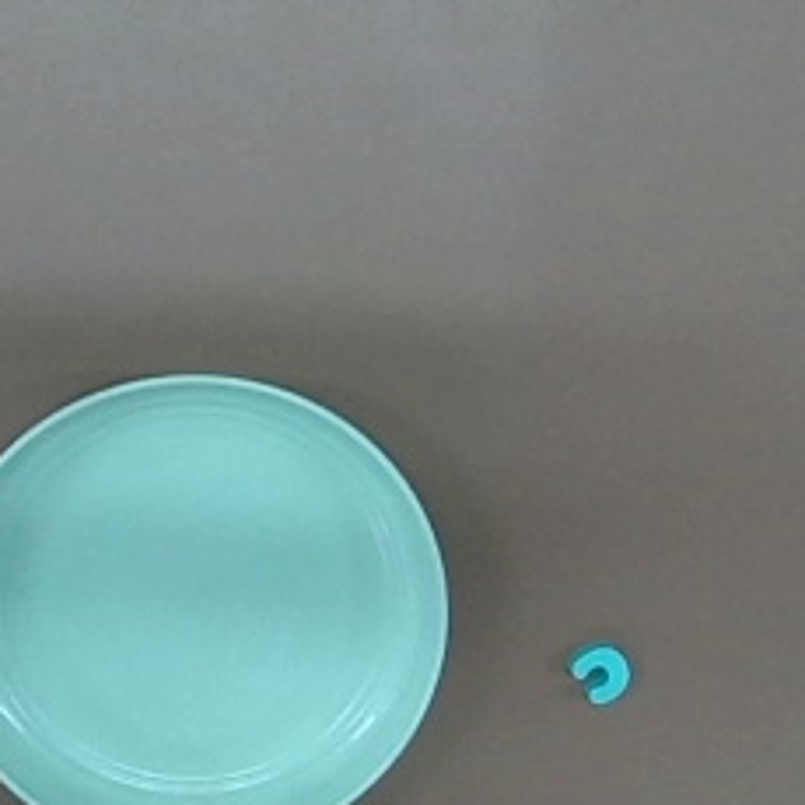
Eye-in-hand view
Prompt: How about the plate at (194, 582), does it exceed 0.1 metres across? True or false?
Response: true

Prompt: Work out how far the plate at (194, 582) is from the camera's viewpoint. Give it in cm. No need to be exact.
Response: ~54 centimetres

